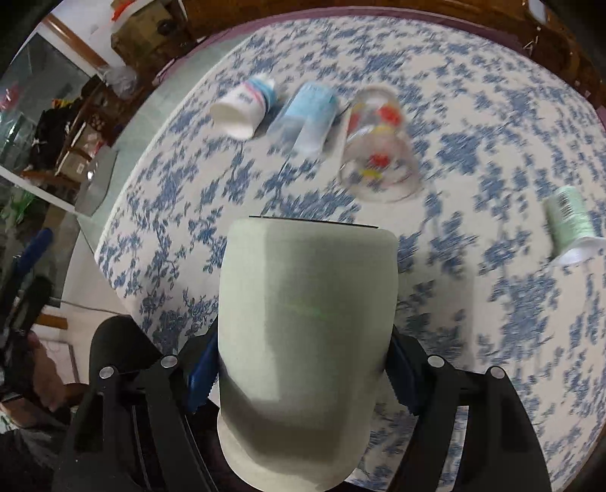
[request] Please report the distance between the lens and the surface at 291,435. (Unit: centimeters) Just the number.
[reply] 7.6
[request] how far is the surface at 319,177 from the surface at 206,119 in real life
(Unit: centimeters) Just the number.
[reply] 26.8
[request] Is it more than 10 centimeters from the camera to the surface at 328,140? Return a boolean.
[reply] true
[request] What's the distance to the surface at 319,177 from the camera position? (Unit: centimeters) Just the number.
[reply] 22.7
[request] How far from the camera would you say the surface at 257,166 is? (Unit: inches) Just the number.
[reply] 10.1
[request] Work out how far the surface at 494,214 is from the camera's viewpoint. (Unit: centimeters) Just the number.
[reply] 15.9
